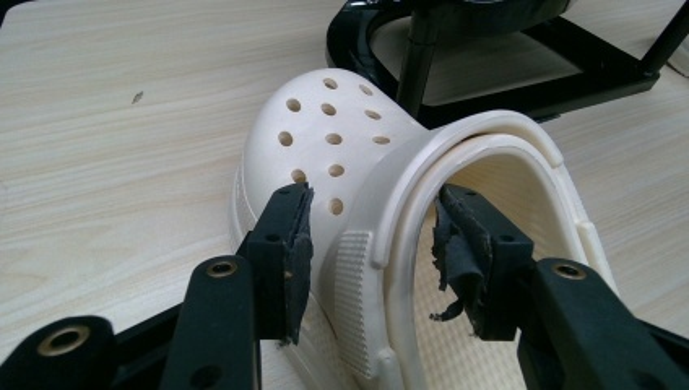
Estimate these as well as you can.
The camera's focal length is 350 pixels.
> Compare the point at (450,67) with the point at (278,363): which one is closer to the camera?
the point at (278,363)
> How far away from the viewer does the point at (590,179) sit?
241mm
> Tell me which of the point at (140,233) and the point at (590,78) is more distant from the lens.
the point at (590,78)
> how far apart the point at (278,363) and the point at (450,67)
283mm
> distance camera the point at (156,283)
179mm
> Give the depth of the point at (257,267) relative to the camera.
73mm
